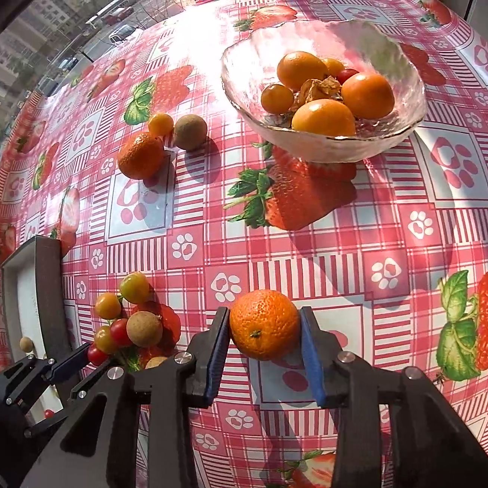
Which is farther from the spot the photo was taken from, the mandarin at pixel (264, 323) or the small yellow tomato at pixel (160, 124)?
The small yellow tomato is deeper.
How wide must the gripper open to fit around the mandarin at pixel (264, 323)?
Around 33 millimetres, I'd say.
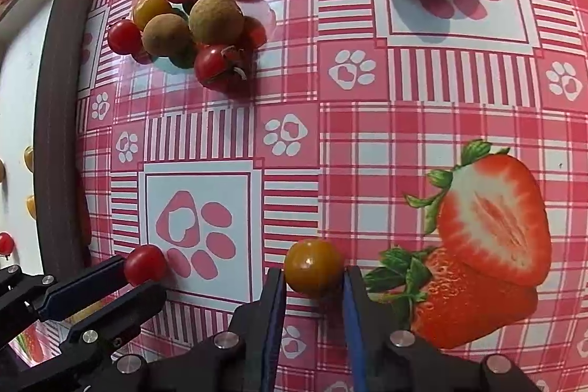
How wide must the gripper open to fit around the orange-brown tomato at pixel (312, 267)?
Around 21 millimetres, I'd say.
